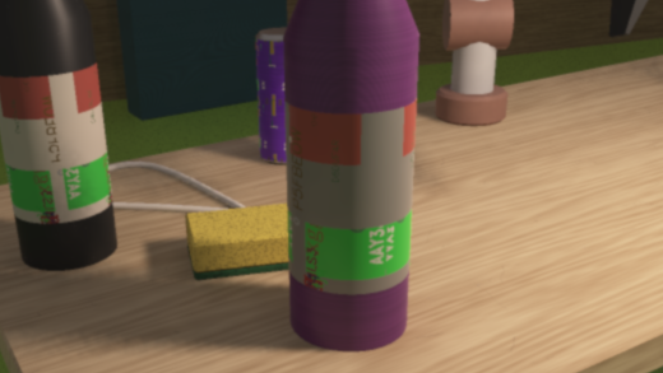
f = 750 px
(1) Does the sponge at (237, 241) fall at a range of less than 30 centimetres from the camera? (yes/no)
Solution: No.
(2) Does the point at (320, 186) fall at a range of less than 100 centimetres from the camera? (yes/no)
Solution: Yes.
(3) Does the point at (97, 99) fall at a range of less than 30 centimetres from the camera? (yes/no)
Solution: No.
(4) Does the point at (358, 27) fall at a range of less than 30 centimetres from the camera? (yes/no)
Solution: No.
